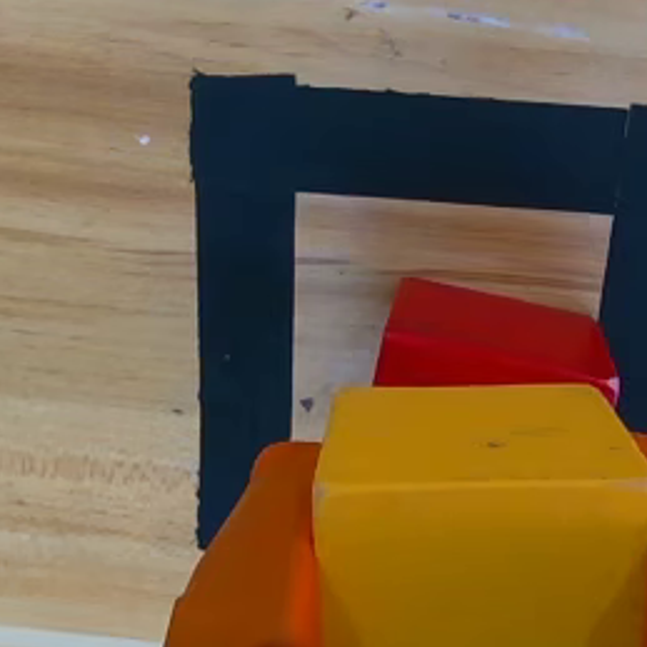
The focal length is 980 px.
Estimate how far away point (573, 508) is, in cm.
11.5
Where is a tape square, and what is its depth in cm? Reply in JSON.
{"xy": [246, 296], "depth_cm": 20.0}
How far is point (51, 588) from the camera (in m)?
0.230
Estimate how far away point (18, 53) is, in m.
0.185
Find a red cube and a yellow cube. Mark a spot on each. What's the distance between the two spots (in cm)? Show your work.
Red cube: pixel (493, 333), depth ≈ 17.7 cm
Yellow cube: pixel (488, 513), depth ≈ 11.4 cm
Difference in the image plane ≈ 2.7 cm
Depth difference = 17.7 - 11.4 = 6.3 cm
Straight-line distance = √(difference in the image plane² + depth difference²) = √(2.7² + 6.3²) = 6.9 cm
